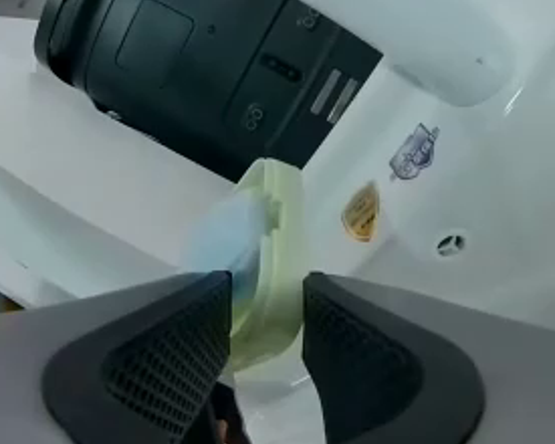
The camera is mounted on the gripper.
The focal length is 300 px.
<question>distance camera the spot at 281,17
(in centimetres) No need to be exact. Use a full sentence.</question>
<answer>Measured from the camera, the spot at 281,17 is 49 centimetres away.</answer>
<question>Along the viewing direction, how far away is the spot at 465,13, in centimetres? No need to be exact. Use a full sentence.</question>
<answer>The z-distance from the camera to the spot at 465,13 is 11 centimetres.</answer>
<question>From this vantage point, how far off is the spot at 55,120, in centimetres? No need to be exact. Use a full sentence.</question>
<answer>The z-distance from the camera to the spot at 55,120 is 44 centimetres.</answer>
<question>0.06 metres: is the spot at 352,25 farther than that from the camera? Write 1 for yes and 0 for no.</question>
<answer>1</answer>
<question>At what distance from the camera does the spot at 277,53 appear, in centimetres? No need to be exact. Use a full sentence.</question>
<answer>Seen from the camera, the spot at 277,53 lies at a depth of 52 centimetres.</answer>
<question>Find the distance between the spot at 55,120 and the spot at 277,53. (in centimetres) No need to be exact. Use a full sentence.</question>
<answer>distance from the spot at 55,120 to the spot at 277,53 is roughly 43 centimetres</answer>
